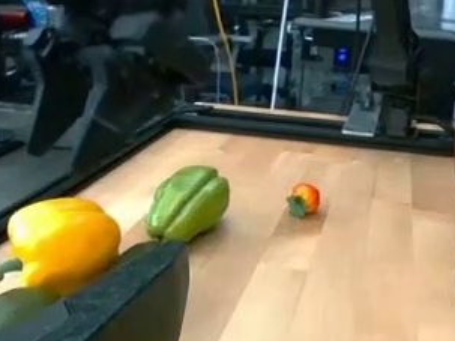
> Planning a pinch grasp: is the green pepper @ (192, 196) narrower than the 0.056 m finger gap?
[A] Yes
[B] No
B
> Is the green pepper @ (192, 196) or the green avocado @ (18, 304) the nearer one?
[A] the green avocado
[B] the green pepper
A
